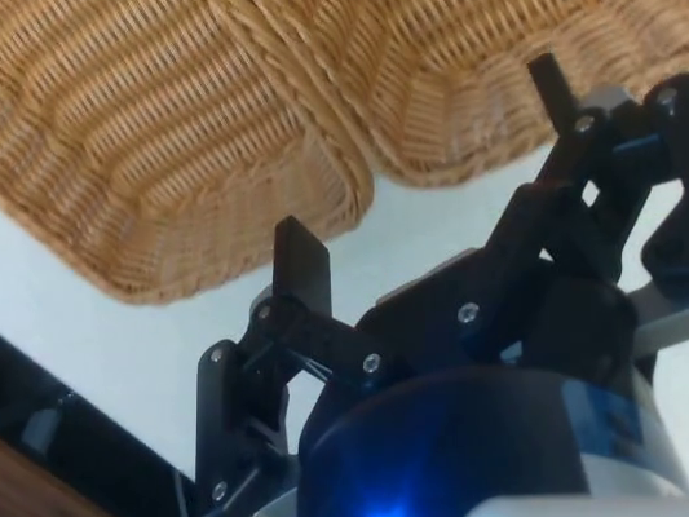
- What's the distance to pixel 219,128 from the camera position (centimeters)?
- Somewhere near 44.9 centimeters.
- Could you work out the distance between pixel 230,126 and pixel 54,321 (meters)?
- It comes to 0.258 meters.
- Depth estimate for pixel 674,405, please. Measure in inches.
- Close to 23.9 inches.
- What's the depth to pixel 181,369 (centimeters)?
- That's 63.3 centimeters.
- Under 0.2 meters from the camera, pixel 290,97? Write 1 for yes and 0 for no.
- 0
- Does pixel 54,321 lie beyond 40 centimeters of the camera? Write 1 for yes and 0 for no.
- 1
